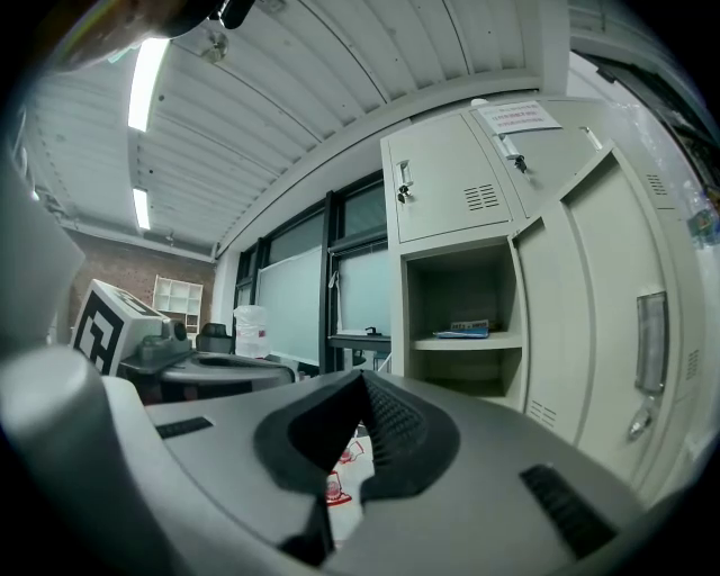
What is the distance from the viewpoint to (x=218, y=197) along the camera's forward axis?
74.32 inches

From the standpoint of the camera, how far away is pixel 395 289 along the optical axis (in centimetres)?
39.9

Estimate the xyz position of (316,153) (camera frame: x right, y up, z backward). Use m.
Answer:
(-0.481, 1.378, -1.456)

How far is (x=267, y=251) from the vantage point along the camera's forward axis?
2685 millimetres

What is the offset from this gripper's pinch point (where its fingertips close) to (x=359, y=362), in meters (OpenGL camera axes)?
(-0.028, -0.610, -1.308)

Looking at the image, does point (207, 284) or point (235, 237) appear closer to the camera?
point (235, 237)

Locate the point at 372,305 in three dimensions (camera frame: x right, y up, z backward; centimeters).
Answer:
(7.5, -14.3, -131.6)

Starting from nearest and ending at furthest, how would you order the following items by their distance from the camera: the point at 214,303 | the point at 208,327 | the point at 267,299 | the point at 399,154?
the point at 399,154 < the point at 208,327 < the point at 267,299 < the point at 214,303

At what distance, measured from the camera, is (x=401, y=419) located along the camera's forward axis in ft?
0.208

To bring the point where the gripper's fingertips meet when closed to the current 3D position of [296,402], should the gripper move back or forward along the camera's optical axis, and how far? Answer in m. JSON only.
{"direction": "back", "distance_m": 0.047}

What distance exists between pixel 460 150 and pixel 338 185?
1.627m

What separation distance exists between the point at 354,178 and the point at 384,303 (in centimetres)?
132.3

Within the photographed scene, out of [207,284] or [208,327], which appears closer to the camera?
[208,327]

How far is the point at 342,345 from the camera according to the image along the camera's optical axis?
1.361 m

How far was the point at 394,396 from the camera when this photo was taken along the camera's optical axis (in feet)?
0.232

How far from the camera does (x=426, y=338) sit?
459 millimetres

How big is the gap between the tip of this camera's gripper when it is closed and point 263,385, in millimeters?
74

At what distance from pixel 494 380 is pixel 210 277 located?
4.944 metres

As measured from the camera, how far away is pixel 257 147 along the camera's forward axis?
1331 mm

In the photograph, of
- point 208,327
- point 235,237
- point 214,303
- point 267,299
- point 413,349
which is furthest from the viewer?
point 214,303

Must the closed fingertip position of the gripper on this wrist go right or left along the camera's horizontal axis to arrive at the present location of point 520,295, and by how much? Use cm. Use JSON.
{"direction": "right", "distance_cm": 29.8}

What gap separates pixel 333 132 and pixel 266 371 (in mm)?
2008

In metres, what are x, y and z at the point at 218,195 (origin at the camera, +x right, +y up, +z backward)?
(-2.097, 1.336, -1.846)

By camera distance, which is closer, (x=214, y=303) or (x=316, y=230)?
(x=316, y=230)

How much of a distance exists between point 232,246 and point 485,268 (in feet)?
13.289

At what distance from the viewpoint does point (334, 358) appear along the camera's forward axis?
1.481 metres

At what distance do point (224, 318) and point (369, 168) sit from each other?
349.0cm
